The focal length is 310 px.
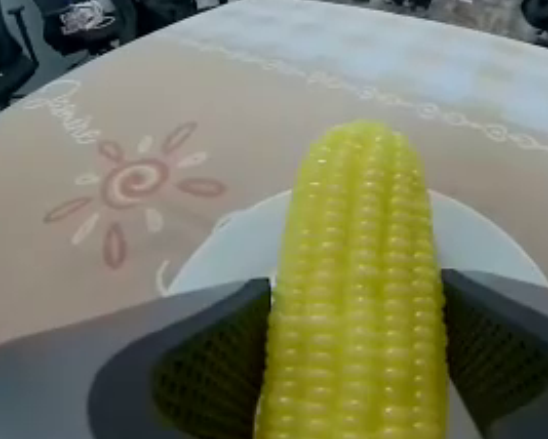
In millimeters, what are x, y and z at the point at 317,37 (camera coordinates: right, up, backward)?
(41, 191, -288)

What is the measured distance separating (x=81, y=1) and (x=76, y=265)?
2.05m

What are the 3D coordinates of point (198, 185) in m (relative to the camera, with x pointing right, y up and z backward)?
(-0.045, 0.019, -0.185)

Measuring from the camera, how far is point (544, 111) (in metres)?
0.17

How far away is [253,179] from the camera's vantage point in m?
0.18

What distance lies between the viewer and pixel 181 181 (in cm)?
18.9

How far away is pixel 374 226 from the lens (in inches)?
3.83

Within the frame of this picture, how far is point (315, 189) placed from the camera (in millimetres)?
104

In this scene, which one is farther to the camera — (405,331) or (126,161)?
(126,161)

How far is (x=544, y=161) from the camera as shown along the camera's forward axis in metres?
0.15

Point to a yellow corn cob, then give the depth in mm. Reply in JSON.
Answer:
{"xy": [351, 368], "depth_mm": 76}

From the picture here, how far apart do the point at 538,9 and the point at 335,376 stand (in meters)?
2.24

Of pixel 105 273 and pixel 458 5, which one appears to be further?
pixel 458 5

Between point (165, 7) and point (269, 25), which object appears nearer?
point (269, 25)

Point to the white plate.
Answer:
[216,243]

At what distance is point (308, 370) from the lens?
0.08 m

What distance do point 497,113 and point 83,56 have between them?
2.31 metres

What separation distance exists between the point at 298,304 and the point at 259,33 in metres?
0.32

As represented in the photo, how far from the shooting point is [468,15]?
2.02 m
